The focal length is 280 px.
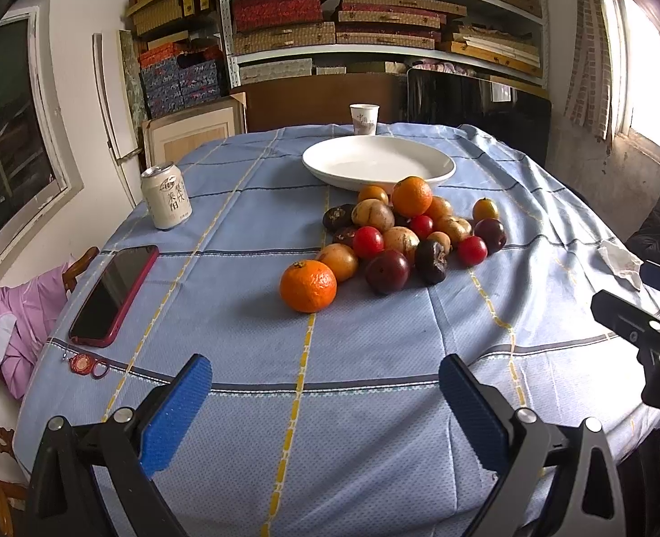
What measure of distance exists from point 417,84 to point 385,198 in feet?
4.067

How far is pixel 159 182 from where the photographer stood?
318mm

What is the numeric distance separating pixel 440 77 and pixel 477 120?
1.040ft

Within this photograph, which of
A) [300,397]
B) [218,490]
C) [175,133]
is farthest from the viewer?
[175,133]

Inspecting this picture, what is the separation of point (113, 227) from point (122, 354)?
1.418 m

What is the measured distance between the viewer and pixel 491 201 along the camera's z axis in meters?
0.316

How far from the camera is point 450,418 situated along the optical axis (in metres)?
0.137

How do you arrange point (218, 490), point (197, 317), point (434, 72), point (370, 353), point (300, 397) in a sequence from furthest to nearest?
point (434, 72), point (197, 317), point (370, 353), point (300, 397), point (218, 490)

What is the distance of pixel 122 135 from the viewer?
3.669 ft

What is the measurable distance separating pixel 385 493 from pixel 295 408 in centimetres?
7.8

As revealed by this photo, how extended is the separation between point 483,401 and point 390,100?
1.575 metres

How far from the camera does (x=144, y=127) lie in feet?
4.041

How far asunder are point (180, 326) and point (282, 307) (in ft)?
0.326

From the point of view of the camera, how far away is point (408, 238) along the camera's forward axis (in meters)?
0.260

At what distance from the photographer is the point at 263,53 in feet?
3.671

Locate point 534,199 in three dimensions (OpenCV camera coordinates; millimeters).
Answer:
(343, -119, 363)

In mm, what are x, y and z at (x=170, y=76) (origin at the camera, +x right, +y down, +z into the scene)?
(-948, -1174, 1169)

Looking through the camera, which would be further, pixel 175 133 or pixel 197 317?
pixel 175 133

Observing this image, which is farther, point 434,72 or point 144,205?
point 434,72

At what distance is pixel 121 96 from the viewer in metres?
1.014

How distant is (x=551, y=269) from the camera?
0.846 ft

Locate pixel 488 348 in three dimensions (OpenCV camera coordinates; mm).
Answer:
(111, 54, 165)

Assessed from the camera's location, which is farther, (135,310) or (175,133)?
(175,133)
